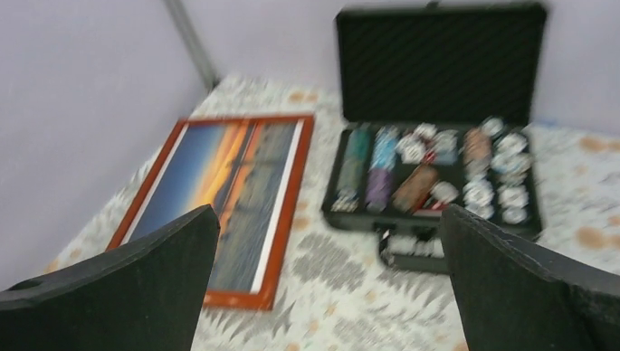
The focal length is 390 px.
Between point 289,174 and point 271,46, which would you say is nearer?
point 289,174

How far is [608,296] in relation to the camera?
60 millimetres

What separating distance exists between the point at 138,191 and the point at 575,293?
0.860 m

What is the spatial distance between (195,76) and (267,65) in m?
0.215

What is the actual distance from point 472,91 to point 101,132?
0.744 meters

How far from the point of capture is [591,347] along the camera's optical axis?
6.1cm

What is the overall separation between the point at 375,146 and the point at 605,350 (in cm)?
64.6

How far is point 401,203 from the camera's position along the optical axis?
1.934 feet

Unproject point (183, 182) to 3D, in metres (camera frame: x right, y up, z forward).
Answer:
(-0.259, -0.013, 0.817)

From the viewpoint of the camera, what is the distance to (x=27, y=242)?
766mm

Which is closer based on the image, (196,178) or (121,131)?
(196,178)

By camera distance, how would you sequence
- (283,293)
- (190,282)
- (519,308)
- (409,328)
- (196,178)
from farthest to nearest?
(196,178)
(283,293)
(409,328)
(190,282)
(519,308)

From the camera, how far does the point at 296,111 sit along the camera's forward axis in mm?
896

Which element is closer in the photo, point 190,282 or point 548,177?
point 190,282

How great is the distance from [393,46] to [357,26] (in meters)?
0.069

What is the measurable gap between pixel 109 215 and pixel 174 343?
0.780 metres

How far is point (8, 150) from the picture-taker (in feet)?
2.295

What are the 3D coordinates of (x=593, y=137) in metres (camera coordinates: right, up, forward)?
(0.514, 0.068, 0.677)

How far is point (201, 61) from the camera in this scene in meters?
1.023

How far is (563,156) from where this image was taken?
0.667m

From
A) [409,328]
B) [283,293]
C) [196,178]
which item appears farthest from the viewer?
[196,178]

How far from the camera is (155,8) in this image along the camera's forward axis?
88.4 centimetres

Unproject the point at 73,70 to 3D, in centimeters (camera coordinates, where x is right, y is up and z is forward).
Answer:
(-45.3, 20.3, 76.3)
